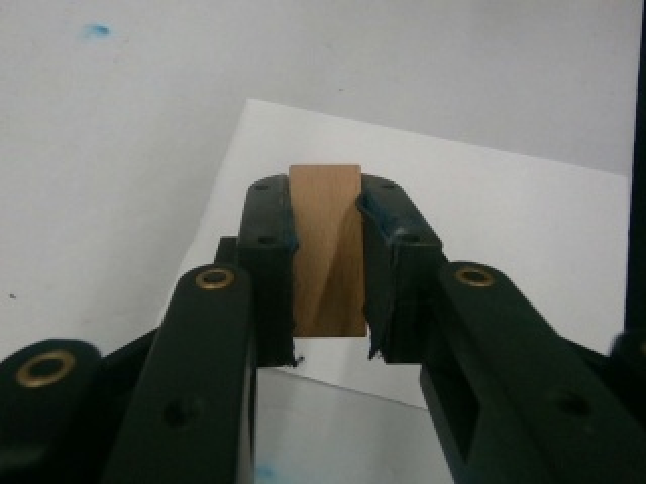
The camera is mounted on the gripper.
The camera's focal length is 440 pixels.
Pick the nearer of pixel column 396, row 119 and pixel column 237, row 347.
pixel column 237, row 347

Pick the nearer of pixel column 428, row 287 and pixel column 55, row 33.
pixel column 428, row 287

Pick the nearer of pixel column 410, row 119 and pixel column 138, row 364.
pixel column 138, row 364

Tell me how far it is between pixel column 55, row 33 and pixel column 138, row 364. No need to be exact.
19 centimetres

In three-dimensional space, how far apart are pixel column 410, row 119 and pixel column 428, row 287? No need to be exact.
11 centimetres

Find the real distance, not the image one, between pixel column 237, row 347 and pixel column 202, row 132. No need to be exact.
13 centimetres

